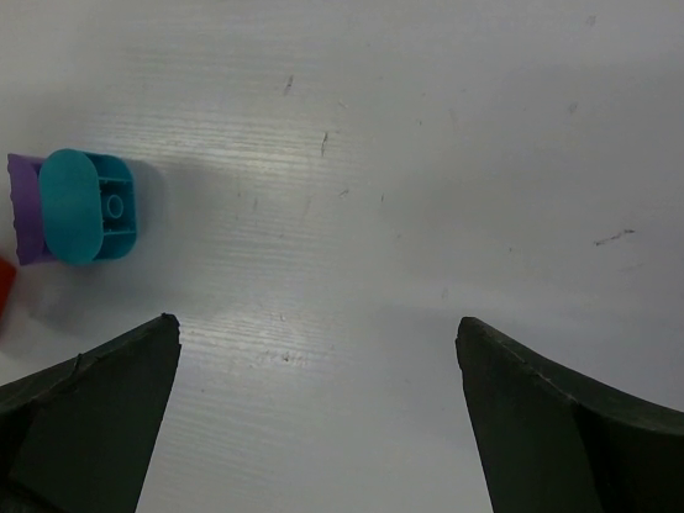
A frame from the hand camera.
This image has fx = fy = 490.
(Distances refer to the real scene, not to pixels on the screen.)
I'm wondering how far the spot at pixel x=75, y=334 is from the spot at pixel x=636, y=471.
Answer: Roughly 32.2 centimetres.
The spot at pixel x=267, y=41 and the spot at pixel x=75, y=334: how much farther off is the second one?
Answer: Roughly 4.5 centimetres.
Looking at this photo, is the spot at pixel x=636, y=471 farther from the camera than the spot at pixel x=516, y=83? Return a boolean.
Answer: False
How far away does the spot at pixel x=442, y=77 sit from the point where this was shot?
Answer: Roughly 24.3 centimetres.
